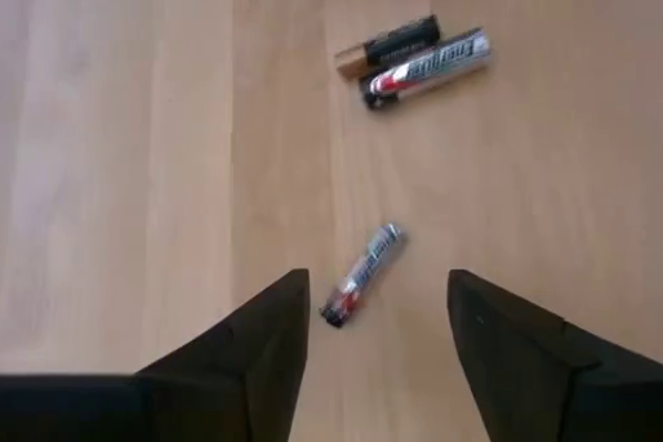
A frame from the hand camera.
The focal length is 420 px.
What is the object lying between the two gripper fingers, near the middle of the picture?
It is a silver, red and black battery.
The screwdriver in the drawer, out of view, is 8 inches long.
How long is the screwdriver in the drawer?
8 inches
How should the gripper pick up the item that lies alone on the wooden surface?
Line the fingers up with its long sides and close them gently so it doesn't roll away.
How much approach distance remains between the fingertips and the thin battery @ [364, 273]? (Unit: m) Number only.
0.042
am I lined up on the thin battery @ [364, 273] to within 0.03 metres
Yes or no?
Yes.
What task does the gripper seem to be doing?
Picking up or gathering batteries
